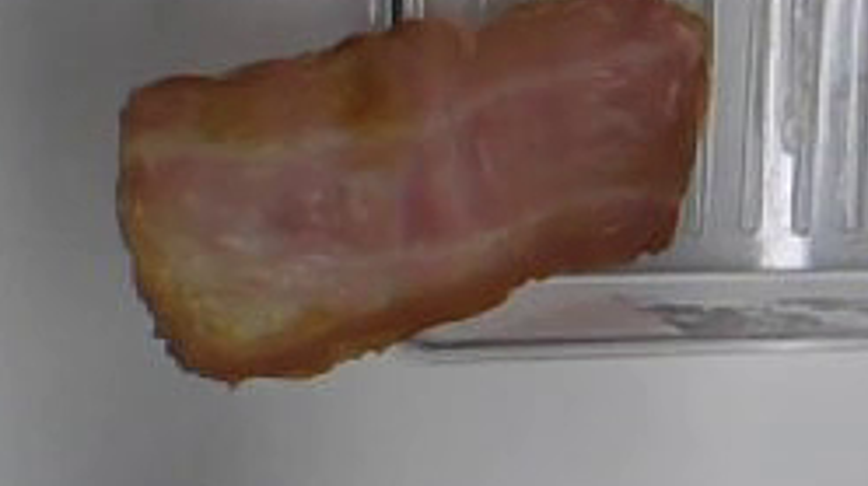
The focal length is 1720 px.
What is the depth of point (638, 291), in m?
0.315
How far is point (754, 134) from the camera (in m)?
0.321
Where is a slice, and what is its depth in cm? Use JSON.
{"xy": [334, 201], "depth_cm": 23.8}
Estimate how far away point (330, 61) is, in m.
0.234
